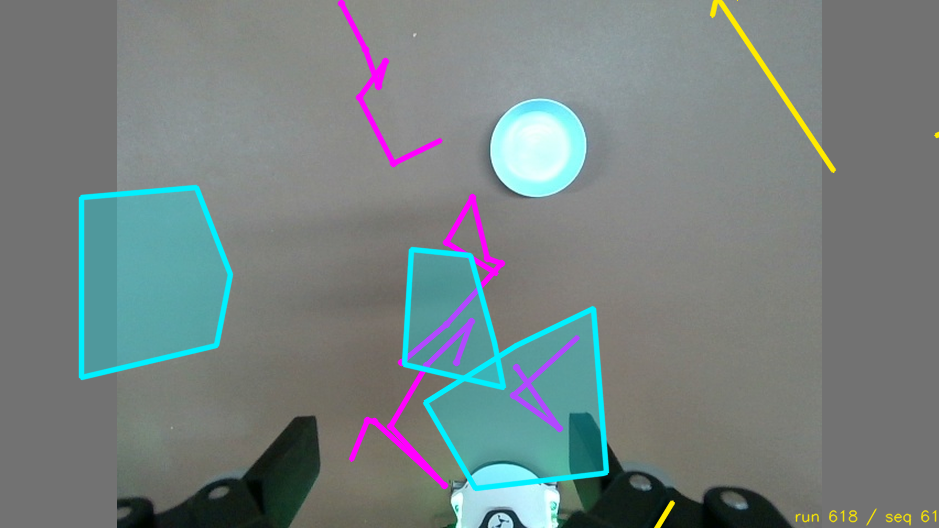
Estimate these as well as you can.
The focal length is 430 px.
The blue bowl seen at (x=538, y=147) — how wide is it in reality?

12.4 centimeters.

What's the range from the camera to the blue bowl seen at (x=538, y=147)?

56.5 centimeters.

